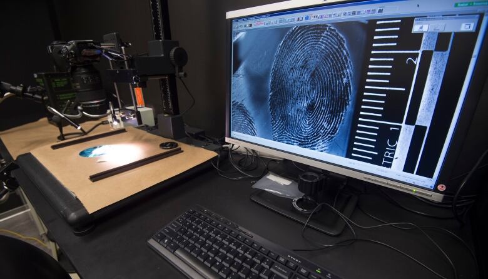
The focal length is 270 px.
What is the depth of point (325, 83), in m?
0.559
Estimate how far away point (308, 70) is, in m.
0.577
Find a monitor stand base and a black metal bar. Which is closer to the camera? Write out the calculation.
Monitor stand base: pixel (318, 218), depth ≈ 57.6 cm
Black metal bar: pixel (134, 164), depth ≈ 72.6 cm
Depths: 57.6 < 72.6
Closer to the camera: monitor stand base
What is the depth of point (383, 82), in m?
0.493
